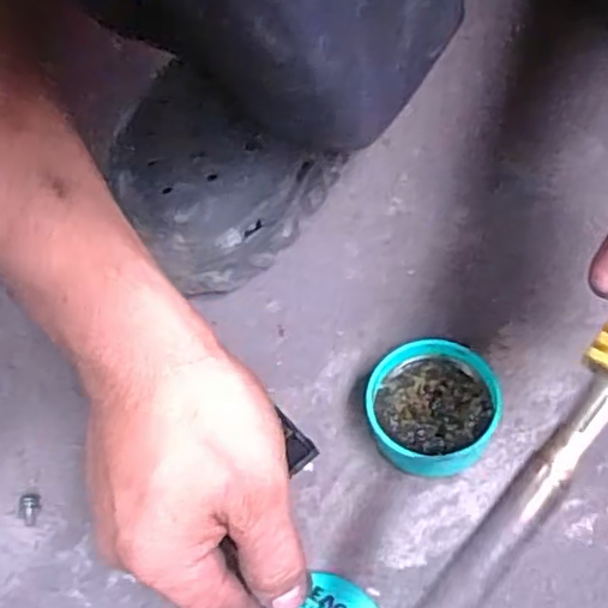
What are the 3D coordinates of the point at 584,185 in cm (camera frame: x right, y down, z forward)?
(16.2, -6.6, 42.4)

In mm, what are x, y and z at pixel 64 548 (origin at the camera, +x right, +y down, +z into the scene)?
(-109, 115, 356)

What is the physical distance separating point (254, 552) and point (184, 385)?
66 mm

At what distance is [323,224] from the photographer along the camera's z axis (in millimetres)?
432

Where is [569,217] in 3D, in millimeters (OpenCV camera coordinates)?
(150, -47, 413)

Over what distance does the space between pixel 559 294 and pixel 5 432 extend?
290 millimetres

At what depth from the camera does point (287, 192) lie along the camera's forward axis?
0.40 metres

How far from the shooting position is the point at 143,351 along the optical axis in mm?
266

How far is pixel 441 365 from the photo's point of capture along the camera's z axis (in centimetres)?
35.7

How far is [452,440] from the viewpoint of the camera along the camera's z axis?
0.34m

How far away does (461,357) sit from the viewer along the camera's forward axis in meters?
0.35

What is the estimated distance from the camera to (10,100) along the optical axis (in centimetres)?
26.7

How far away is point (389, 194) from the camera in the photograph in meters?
0.44

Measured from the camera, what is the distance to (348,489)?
1.146 ft
